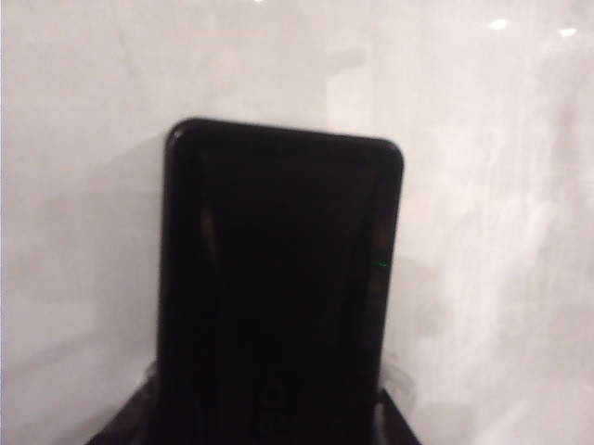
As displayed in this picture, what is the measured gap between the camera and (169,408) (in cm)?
8.7

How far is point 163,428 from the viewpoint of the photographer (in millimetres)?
86

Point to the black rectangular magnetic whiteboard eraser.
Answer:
[279,287]

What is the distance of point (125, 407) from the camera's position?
3.25 inches
